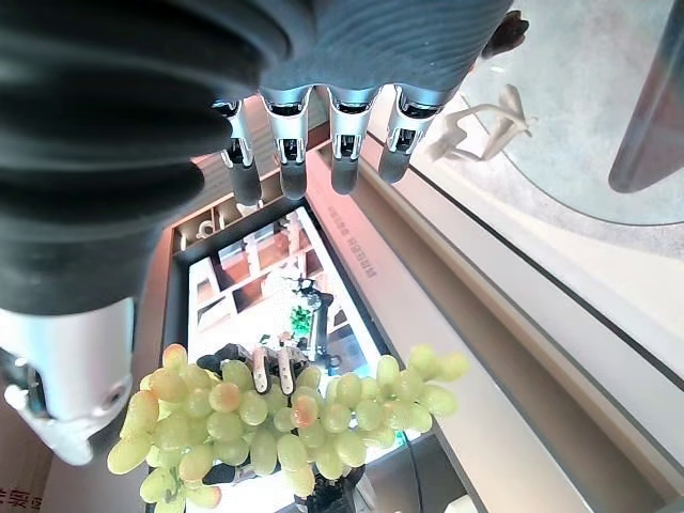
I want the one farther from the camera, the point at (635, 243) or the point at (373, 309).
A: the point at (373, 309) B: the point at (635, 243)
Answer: A
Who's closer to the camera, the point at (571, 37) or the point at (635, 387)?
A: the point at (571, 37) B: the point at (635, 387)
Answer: A
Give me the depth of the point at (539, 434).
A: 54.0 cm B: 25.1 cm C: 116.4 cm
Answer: C
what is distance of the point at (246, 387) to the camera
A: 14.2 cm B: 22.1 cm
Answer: B
